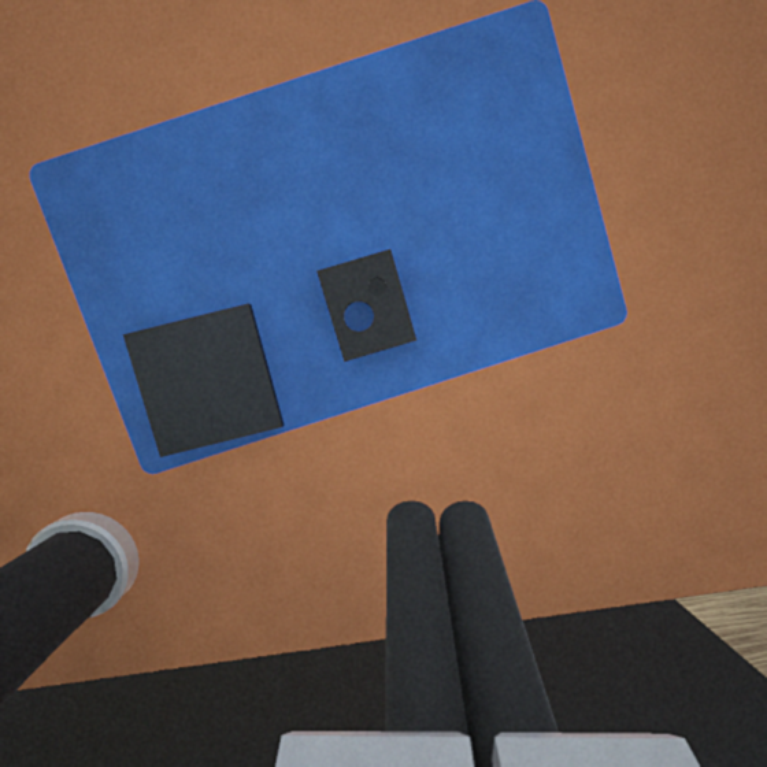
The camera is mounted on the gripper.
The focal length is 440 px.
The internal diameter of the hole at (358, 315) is 0.026 m.
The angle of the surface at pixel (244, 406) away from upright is 90°.
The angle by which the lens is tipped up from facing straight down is 6°.
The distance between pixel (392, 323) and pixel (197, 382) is 0.174 m.
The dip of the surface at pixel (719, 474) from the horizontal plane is 0°.
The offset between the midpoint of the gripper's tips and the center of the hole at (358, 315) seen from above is 0.068 m.
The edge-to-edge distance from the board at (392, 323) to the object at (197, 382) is 0.063 m.
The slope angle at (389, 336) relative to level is 0°.
